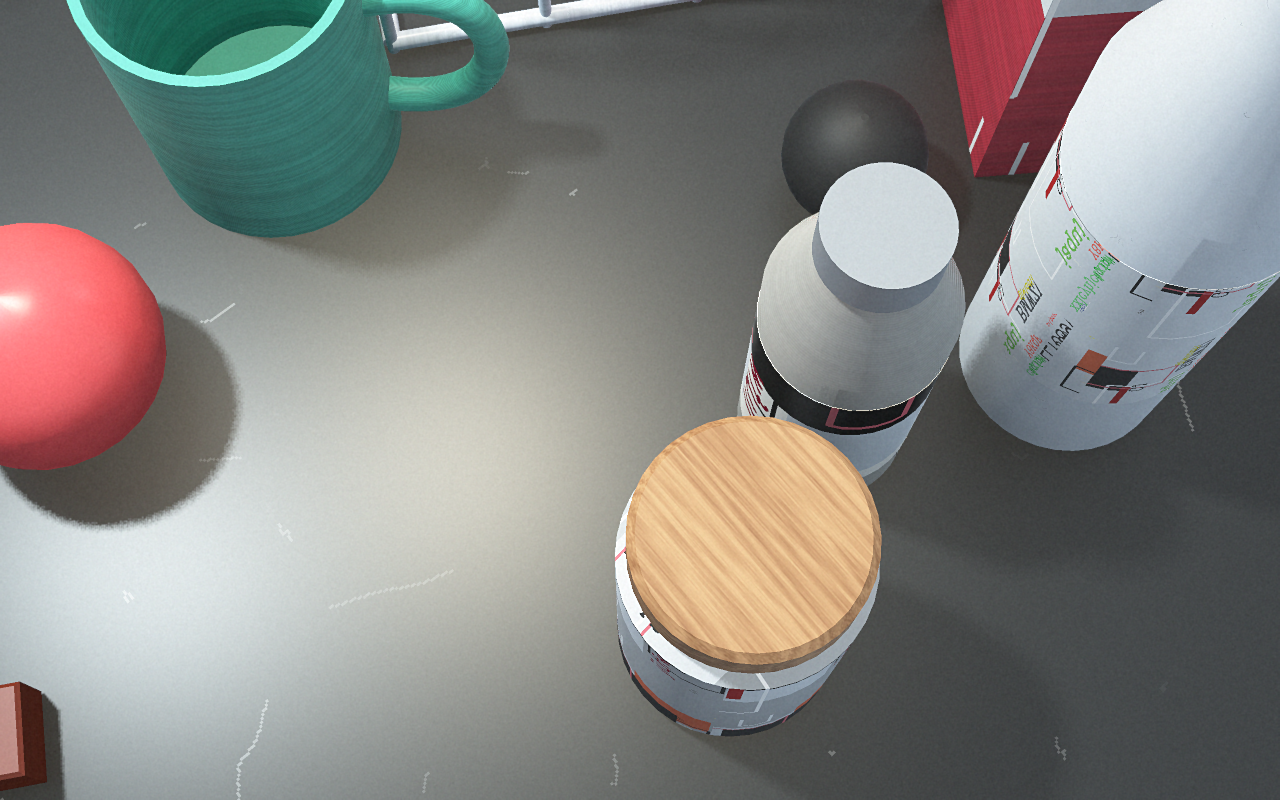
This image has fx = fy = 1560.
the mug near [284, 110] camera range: 408 millimeters
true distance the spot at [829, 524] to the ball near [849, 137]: 143 millimeters
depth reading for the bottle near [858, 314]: 344 millimeters
